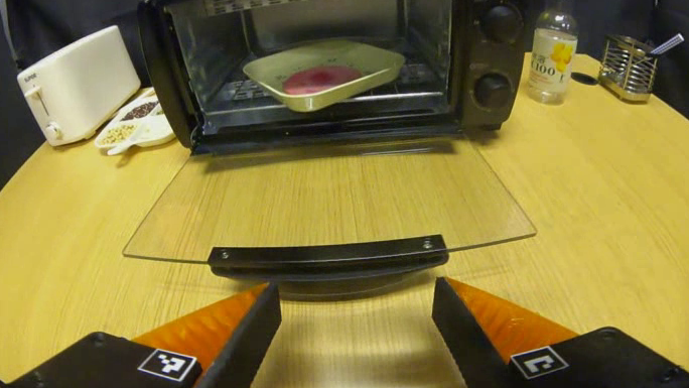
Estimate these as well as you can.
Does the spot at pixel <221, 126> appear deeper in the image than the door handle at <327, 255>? yep
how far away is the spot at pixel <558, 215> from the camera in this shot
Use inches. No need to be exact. Maybe 8 inches.
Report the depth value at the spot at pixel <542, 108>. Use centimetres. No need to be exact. The spot at pixel <542, 108> sits about 33 centimetres away.
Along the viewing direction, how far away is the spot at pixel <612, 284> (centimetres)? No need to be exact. It's about 16 centimetres away.
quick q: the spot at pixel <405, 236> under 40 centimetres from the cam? yep
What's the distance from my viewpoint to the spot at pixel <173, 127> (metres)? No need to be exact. Roughly 0.28 metres from the viewpoint.
